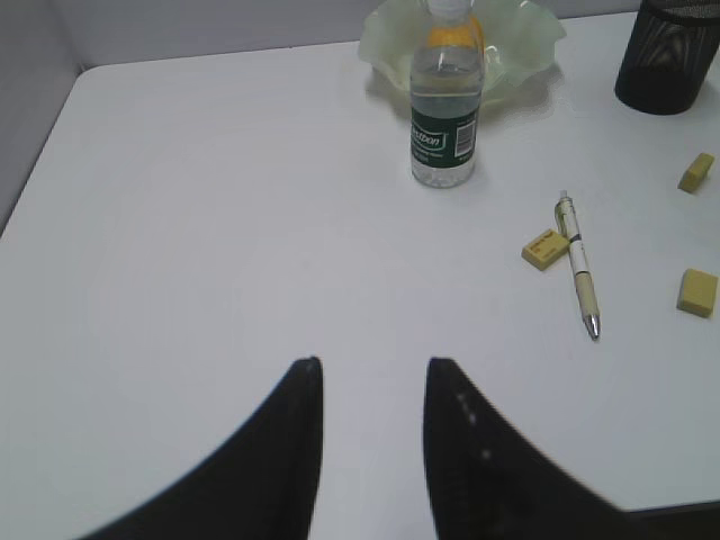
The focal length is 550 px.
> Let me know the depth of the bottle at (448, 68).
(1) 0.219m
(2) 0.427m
(2) 0.427m
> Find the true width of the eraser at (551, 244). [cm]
2.3cm
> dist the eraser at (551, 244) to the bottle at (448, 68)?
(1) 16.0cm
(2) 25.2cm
(1) 16.0cm
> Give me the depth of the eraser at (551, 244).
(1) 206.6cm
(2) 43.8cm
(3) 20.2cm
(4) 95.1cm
(2) 43.8cm
